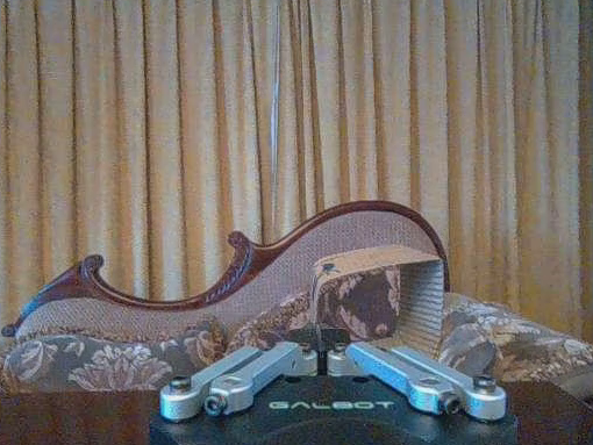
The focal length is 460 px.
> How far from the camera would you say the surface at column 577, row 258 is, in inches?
91.2 in.
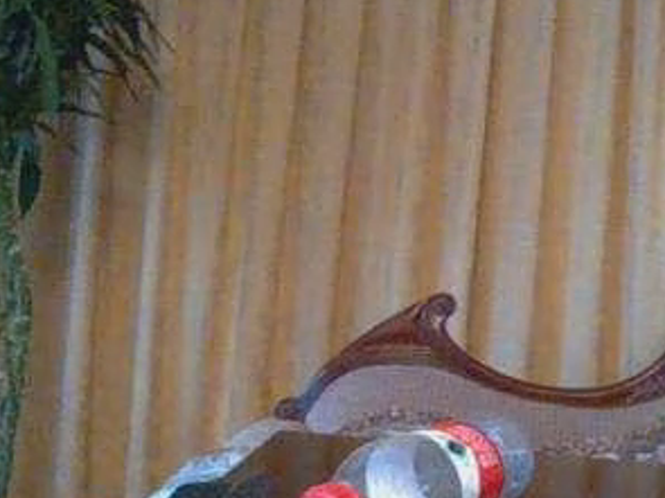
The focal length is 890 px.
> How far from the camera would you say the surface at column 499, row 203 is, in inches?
95.2 in.
